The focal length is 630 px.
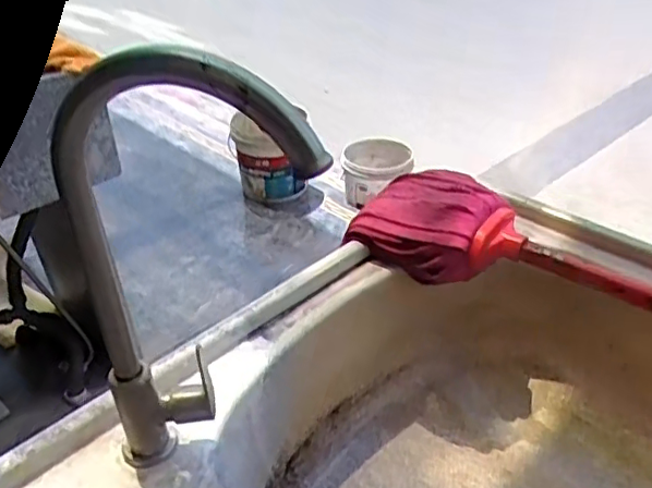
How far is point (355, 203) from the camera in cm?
242.6

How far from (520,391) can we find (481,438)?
0.080 m

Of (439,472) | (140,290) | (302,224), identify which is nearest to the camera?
(439,472)

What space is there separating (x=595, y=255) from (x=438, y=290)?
167 millimetres

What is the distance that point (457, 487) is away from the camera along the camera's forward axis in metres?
0.669

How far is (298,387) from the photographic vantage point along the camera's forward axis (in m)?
0.624

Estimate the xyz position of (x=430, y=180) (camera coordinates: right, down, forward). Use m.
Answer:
(0.116, -0.071, 0.705)

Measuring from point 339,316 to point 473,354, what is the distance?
0.227 m

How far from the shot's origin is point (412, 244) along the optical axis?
655mm

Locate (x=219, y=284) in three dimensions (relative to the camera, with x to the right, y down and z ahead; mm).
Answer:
(-325, 125, 1943)

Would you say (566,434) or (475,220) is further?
(566,434)

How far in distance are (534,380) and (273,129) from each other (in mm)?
573

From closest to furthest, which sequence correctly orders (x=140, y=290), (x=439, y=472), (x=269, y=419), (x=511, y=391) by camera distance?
(x=269, y=419)
(x=439, y=472)
(x=511, y=391)
(x=140, y=290)

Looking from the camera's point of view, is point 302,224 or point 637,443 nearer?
point 637,443

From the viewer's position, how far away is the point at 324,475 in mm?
655

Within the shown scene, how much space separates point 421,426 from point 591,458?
7.27 inches

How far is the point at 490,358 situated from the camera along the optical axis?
77.2cm

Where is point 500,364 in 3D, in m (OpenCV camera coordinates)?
(0.213, 0.147, 0.772)

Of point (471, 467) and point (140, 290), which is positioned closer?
point (471, 467)

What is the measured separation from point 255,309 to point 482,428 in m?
0.310

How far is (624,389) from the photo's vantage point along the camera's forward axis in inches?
27.77

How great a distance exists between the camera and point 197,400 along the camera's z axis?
1.500 feet

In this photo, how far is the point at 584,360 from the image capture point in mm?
730
